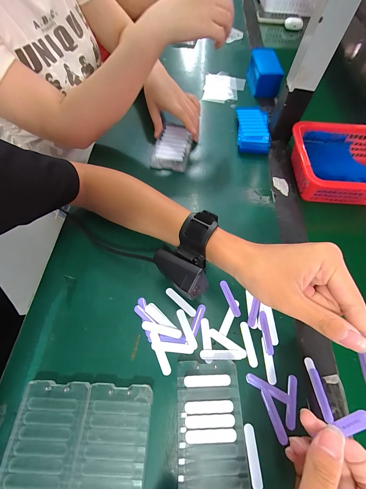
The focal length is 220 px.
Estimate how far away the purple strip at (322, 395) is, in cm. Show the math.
Endpoints: (311, 368), (330, 423)
Real size ≈ 6.6 cm
Size in pixels = √((330 - 311)² + (423 - 368)²) = 58 px
Depth = focal length × real size / size in pixels = 220 × 6.6 / 58 = 25.0 cm
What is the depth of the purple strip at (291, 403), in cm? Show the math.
Endpoints: (292, 375), (290, 430)
Real size ≈ 6.2 cm
Size in pixels = √((292 - 290)² + (430 - 375)²) = 55 px
Depth = focal length × real size / size in pixels = 220 × 6.2 / 55 = 24.8 cm
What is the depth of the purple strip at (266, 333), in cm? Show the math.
Endpoints: (261, 311), (271, 355)
Real size ≈ 5.8 cm
Size in pixels = √((271 - 261)² + (355 - 311)²) = 45 px
Depth = focal length × real size / size in pixels = 220 × 5.8 / 45 = 28.4 cm
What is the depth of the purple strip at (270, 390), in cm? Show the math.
Endpoints: (245, 376), (289, 401)
Real size ≈ 5.7 cm
Size in pixels = √((289 - 245)² + (401 - 376)²) = 51 px
Depth = focal length × real size / size in pixels = 220 × 5.7 / 51 = 24.6 cm
